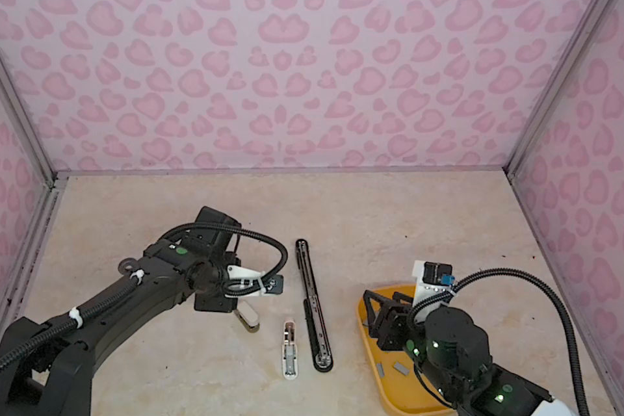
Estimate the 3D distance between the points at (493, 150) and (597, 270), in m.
0.376
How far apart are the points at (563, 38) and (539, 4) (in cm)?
11.0
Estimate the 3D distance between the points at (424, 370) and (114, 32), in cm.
84.0
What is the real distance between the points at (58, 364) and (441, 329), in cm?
43.6
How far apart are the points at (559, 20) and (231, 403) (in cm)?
98.0
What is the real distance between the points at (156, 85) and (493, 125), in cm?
80.3
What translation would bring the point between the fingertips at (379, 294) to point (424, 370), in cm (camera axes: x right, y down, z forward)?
2.5, 8.0, -14.2
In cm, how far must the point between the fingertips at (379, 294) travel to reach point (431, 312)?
18.1
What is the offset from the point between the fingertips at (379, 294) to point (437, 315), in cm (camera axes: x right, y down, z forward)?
2.7, -0.4, -18.5
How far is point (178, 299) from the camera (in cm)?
63.1
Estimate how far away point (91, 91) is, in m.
1.090
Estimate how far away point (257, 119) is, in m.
1.155
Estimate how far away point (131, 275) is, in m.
0.570
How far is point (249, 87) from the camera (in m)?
1.092
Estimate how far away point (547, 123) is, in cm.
112.8
